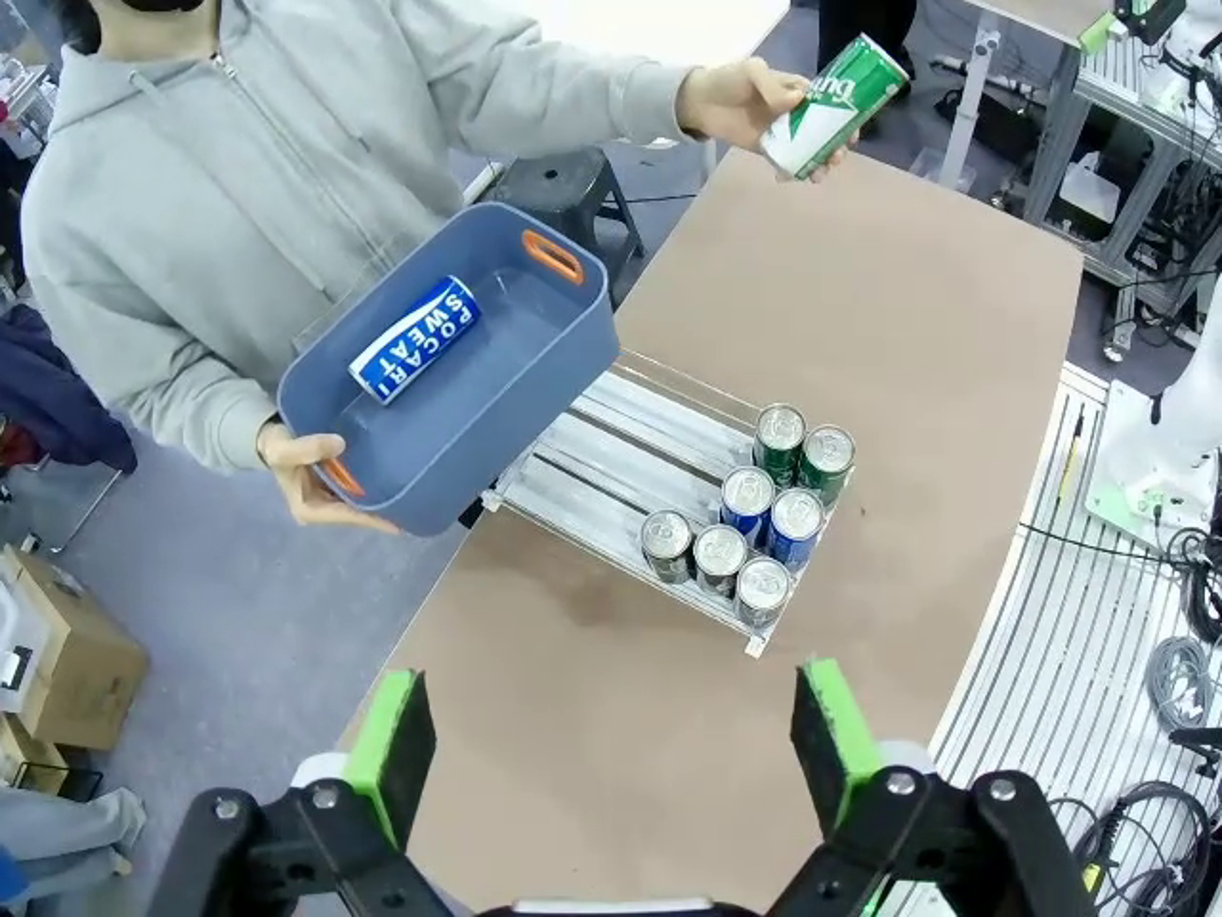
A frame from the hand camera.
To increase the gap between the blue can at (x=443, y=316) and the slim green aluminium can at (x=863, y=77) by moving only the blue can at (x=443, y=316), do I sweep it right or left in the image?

left

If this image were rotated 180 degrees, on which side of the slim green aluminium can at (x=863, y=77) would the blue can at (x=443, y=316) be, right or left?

right

